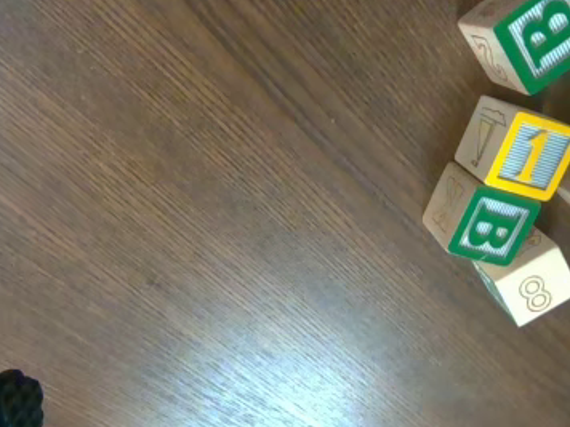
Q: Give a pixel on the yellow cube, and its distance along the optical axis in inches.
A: (533, 152), 8 inches
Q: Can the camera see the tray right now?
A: no
